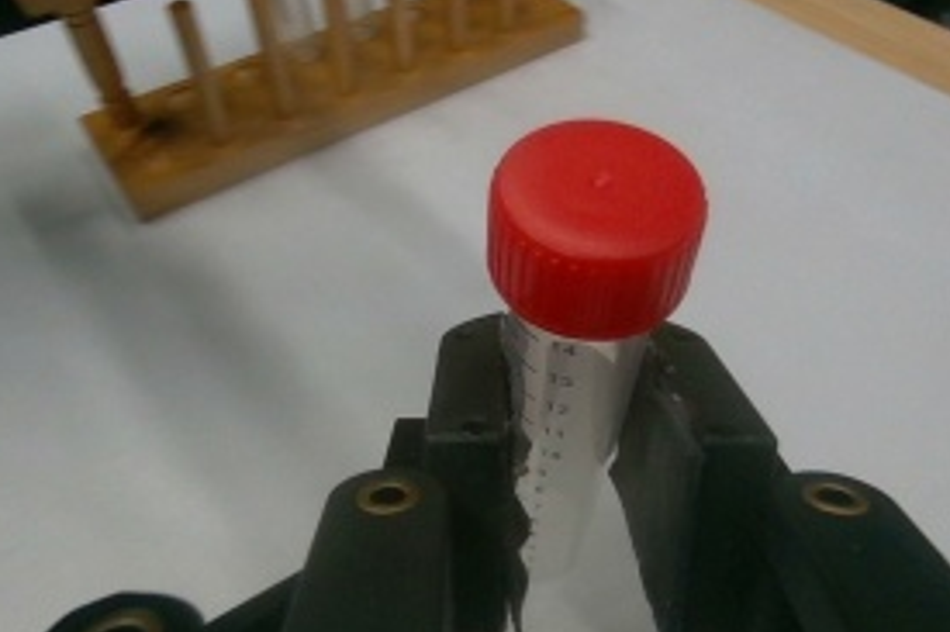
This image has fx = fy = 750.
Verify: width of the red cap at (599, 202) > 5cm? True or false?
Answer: false
